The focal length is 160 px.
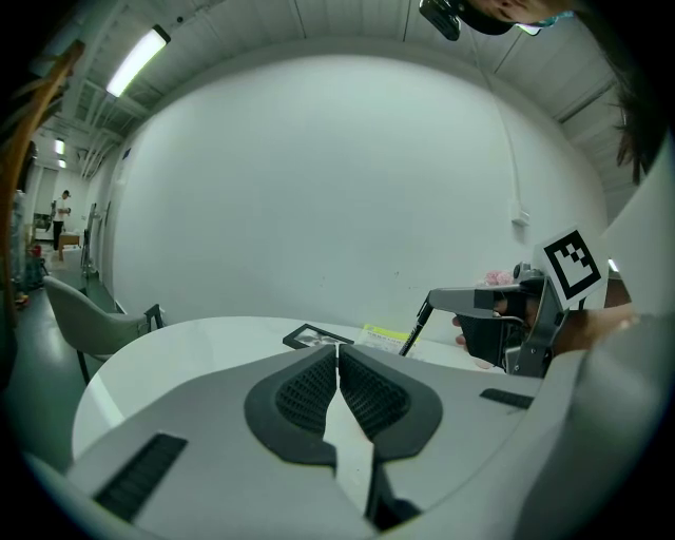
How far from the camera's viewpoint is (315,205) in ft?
1.814

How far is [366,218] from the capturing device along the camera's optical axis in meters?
0.536

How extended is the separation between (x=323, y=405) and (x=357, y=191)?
586 mm

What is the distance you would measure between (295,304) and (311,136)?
2.242 feet

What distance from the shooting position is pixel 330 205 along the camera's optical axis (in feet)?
1.796

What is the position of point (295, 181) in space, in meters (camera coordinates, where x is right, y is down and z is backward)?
(-0.159, -0.335, -0.557)

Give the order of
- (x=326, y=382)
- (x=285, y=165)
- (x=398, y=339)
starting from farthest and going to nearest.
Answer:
(x=285, y=165) > (x=398, y=339) > (x=326, y=382)

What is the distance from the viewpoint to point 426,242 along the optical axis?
0.517m

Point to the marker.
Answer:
(415, 329)

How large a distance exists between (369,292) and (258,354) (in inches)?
15.34

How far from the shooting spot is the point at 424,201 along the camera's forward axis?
51.0 cm

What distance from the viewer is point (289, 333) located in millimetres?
423

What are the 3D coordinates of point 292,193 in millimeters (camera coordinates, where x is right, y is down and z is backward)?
(-169, -287, -561)

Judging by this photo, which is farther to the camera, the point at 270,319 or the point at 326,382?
the point at 270,319

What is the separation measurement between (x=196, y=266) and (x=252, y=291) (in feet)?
1.191

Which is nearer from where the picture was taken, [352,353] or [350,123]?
[352,353]

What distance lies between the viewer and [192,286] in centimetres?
64.1

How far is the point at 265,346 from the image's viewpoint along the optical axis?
13.42 inches
